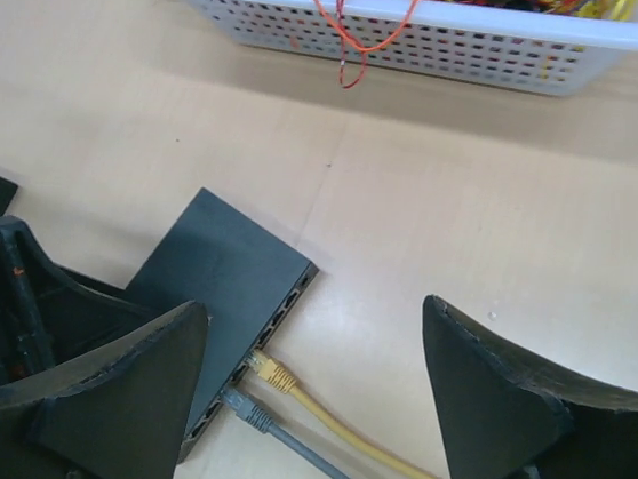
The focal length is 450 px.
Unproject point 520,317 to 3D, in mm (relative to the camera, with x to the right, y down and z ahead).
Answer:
(126, 48, 276)

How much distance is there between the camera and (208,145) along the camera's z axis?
36.0 centimetres

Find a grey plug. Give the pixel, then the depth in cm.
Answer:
(241,408), 27.0 cm

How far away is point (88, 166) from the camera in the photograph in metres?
0.378

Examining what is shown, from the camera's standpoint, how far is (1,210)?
0.377m

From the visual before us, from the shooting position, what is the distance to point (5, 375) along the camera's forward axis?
0.206 m

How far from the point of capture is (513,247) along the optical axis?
0.950ft

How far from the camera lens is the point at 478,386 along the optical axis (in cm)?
9.5

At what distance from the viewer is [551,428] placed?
0.207 ft

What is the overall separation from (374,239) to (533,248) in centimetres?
10.3

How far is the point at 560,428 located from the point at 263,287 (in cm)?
23.9

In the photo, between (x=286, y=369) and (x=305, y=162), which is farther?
(x=305, y=162)

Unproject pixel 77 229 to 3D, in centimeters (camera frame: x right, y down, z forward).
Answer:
(-19.2, -0.8, 36.1)

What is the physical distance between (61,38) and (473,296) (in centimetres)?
43.2

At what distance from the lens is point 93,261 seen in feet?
1.147

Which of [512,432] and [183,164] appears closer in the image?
[512,432]

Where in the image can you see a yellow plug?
(271, 374)

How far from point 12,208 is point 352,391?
1.047 feet

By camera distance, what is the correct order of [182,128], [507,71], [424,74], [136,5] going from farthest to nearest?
[136,5] > [182,128] > [424,74] > [507,71]
